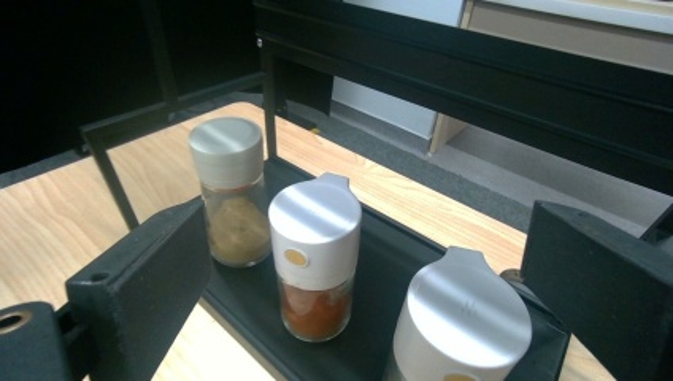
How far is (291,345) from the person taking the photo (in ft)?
0.96

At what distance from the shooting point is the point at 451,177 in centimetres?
166.1

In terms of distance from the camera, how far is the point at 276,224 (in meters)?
0.21

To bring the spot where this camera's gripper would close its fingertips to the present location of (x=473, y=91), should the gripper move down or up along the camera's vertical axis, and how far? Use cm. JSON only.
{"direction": "up", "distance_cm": 8.2}

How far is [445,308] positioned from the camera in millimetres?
170

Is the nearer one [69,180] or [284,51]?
[284,51]

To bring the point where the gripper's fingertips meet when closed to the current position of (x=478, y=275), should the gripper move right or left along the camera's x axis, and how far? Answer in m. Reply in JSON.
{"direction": "right", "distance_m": 0.067}

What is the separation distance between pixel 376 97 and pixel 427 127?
32.6cm

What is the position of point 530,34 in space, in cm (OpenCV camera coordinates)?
(73.6, -59.3, 129.8)

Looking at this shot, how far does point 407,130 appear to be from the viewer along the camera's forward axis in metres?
1.86

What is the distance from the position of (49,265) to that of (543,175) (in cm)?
188.5

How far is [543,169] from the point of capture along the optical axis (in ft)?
5.73

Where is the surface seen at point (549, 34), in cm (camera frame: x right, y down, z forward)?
(78.3, -57.5, 125.6)

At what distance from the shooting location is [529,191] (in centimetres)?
158.5

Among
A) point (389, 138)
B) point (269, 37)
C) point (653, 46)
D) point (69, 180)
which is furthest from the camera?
point (389, 138)

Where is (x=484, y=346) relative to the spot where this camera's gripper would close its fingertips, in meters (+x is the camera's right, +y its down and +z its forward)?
(0.058, 0.064, 0.042)

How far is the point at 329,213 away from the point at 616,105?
18.5 cm

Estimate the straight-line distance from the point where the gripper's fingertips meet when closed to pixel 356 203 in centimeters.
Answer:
11.7

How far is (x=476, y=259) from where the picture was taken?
194 millimetres

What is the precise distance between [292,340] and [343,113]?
190.6 centimetres

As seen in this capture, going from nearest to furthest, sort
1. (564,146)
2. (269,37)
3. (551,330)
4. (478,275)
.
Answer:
(478,275) → (564,146) → (551,330) → (269,37)

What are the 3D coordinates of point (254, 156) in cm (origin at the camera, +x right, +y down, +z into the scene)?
(-6.6, -2.8, 28.1)

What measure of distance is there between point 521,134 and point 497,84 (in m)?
0.04

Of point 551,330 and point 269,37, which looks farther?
point 269,37

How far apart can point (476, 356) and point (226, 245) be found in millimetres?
242

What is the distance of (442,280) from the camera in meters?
0.18

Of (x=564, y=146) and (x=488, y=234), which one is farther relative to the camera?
(x=488, y=234)
